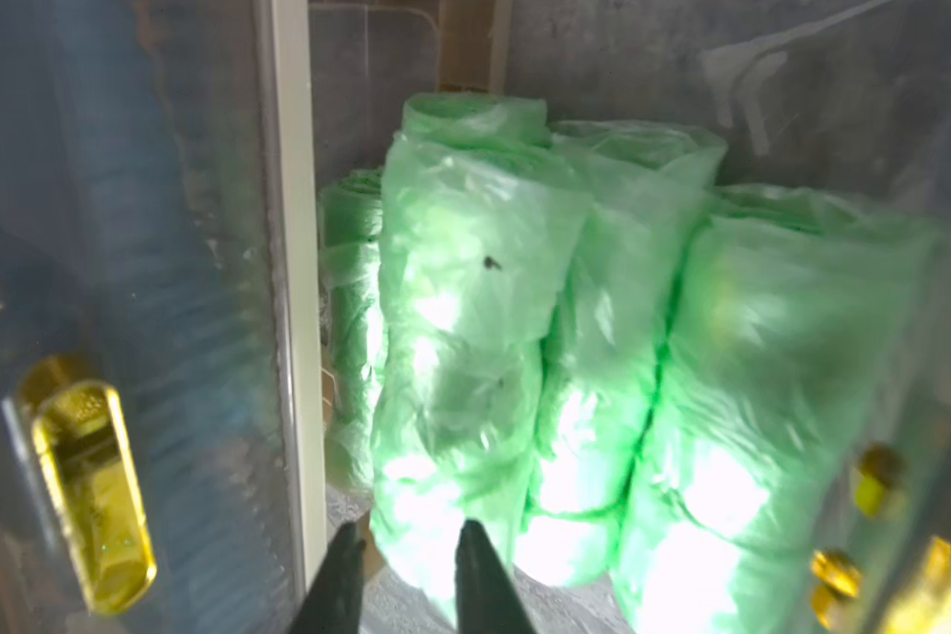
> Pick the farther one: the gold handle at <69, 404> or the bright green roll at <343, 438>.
the bright green roll
